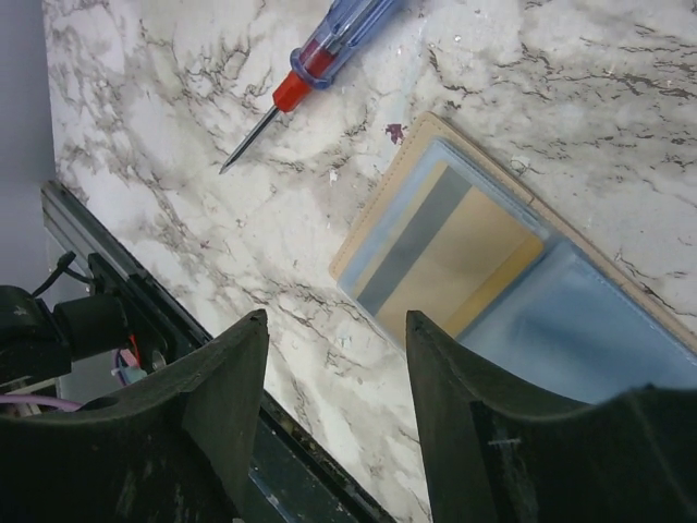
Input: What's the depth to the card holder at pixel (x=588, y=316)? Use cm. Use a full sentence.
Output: From the lens, the card holder at pixel (x=588, y=316) is about 15.0 cm away.
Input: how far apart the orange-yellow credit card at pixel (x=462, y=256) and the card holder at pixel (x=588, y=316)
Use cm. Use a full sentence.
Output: The orange-yellow credit card at pixel (x=462, y=256) and the card holder at pixel (x=588, y=316) are 5.2 cm apart.
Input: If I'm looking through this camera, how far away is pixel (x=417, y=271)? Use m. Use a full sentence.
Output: The estimated depth of pixel (x=417, y=271) from the camera is 0.193 m.
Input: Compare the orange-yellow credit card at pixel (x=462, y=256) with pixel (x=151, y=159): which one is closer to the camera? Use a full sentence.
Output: Of the orange-yellow credit card at pixel (x=462, y=256) and pixel (x=151, y=159), the lower depth value goes to the orange-yellow credit card at pixel (x=462, y=256).
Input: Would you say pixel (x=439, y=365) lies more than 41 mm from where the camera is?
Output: yes
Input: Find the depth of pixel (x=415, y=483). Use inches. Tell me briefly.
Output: The camera sees pixel (x=415, y=483) at a depth of 9.3 in.
